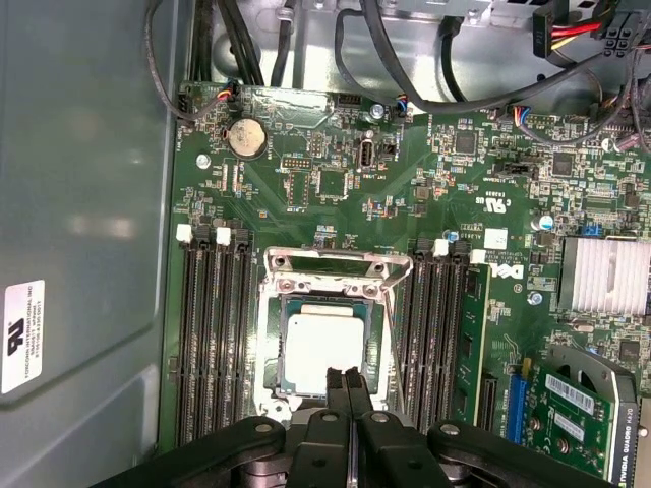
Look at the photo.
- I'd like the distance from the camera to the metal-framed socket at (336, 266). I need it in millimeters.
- Somewhere near 228 mm.
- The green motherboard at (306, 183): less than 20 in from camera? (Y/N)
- Y
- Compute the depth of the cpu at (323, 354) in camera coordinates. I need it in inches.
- 8.9 in, roughly.
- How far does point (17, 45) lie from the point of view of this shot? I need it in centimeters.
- Close to 10.2 cm.
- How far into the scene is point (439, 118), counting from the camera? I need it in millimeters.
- Estimated at 230 mm.
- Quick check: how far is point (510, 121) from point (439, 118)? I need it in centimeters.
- Straight line: 4.1 cm.
